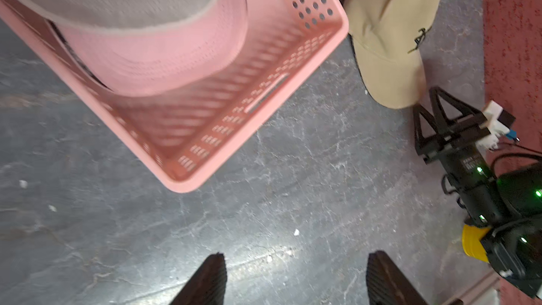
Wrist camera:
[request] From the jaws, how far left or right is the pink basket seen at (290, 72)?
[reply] Laterally, the pink basket seen at (290, 72) lies away from the gripper tips by 0.7 centimetres to the left.
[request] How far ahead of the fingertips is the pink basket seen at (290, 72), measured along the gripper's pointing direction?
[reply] The pink basket seen at (290, 72) lies ahead of the gripper tips, along the gripper axis, by 21.5 centimetres.
